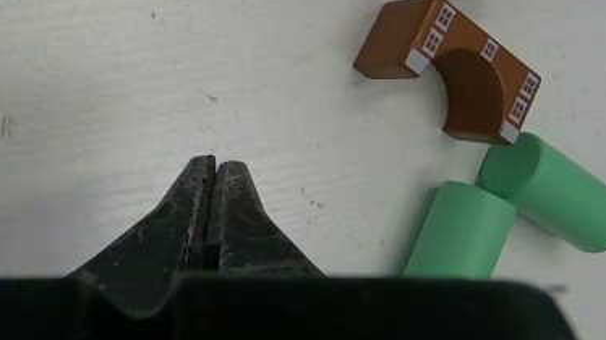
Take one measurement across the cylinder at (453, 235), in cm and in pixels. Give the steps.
Real size: about 3.1 cm
Opposite edges: (423, 223), (500, 255)
Size in the image = sqrt((500 - 423)^2 + (255 - 223)^2) = 83 px
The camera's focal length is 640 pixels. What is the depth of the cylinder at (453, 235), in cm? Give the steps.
Depth = focal length * real size / size in the image = 640 * 3.1 / 83 = 23.9 cm
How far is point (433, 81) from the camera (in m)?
0.254
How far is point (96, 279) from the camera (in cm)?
7.9
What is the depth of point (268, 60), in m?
0.226
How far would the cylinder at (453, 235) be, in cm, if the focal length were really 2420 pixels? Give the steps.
Depth = focal length * real size / size in the image = 2420 * 3.1 / 83 = 90.4 cm
